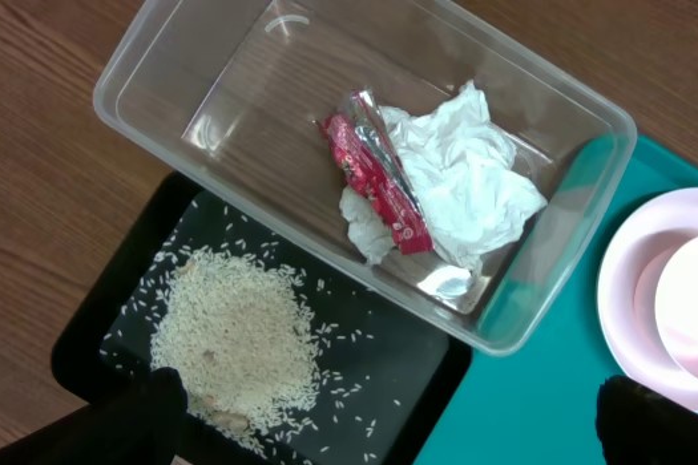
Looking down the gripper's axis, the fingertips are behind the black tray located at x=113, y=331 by 21 centimeters.
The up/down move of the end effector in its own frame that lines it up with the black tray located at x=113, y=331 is 15 centimeters down.
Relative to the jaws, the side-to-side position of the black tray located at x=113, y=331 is 23 centimeters left.
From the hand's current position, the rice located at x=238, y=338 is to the left.
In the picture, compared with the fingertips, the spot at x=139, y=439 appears lower.
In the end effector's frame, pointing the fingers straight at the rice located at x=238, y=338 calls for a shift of 13 centimeters left and 15 centimeters down.
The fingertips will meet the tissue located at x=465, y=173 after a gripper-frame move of 6 centimeters right, 3 centimeters down and 26 centimeters forward.
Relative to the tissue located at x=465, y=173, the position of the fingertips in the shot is lower.
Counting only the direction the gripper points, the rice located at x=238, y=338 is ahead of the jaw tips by 21 centimeters.
